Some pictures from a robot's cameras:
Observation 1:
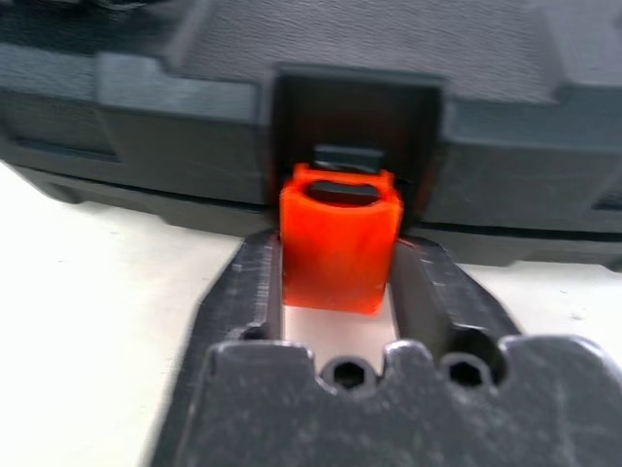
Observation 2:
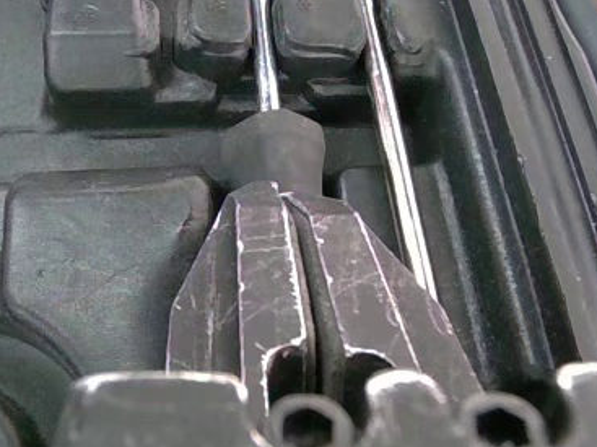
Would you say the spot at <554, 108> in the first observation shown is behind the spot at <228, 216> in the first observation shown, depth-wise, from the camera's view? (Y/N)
N
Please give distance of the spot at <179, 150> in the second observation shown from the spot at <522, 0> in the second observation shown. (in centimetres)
Approx. 7.1 centimetres
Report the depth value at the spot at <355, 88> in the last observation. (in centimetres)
Approx. 12.4 centimetres
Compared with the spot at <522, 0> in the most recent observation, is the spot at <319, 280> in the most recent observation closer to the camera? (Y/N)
Y
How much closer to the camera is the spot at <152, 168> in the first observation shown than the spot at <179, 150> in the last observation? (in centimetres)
3.0 centimetres
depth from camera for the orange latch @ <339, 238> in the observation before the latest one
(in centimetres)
Approx. 8.9 centimetres
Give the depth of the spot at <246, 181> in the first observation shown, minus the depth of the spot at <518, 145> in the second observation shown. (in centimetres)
-2.1 centimetres
